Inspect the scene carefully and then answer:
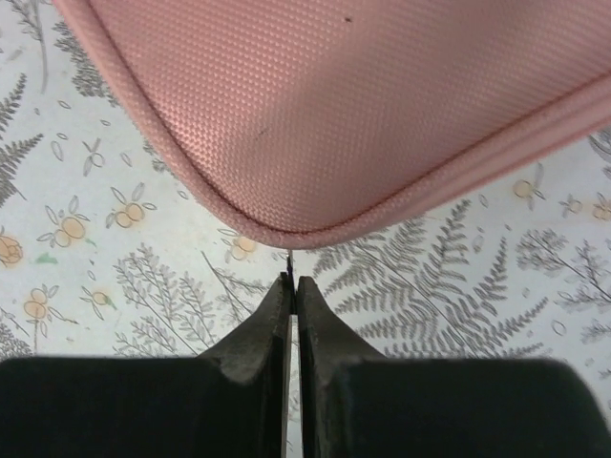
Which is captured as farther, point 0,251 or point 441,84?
point 0,251

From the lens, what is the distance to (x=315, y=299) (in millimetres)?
118

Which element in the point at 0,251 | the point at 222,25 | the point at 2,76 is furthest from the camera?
the point at 0,251

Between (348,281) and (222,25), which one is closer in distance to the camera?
(222,25)

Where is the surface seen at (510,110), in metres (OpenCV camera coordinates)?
(0.062, -0.036, 0.126)

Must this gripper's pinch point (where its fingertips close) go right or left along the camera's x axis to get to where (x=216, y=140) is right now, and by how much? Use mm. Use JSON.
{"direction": "left", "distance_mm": 24}

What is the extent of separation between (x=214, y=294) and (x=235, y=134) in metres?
0.124

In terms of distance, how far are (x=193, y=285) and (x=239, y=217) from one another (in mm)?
110

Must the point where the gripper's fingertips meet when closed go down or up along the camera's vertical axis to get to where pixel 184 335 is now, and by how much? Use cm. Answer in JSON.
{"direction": "down", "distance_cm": 4.2}

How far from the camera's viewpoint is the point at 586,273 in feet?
0.704

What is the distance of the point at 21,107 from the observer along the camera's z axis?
19.9cm

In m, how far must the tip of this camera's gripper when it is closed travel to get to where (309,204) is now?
0.034

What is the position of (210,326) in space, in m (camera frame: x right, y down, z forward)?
(-0.054, 0.056, 0.235)

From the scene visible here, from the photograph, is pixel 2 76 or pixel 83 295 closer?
pixel 2 76

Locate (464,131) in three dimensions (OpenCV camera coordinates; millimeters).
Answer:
(49, -30, 128)

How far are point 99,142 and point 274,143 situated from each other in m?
0.121

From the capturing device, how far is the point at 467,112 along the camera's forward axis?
0.126m

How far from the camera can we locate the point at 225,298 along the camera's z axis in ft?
0.749

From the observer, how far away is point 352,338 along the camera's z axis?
90mm

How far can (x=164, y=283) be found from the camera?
22.7 centimetres

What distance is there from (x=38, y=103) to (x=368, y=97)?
0.168 m

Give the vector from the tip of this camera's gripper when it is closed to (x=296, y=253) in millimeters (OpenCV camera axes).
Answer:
(-1, -7, 69)

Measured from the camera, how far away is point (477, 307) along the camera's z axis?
223 millimetres

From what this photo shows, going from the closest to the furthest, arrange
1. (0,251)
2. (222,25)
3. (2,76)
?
(222,25) → (2,76) → (0,251)

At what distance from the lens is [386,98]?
4.86 inches

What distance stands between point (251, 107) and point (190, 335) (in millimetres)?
158

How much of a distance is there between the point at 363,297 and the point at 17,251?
193 millimetres
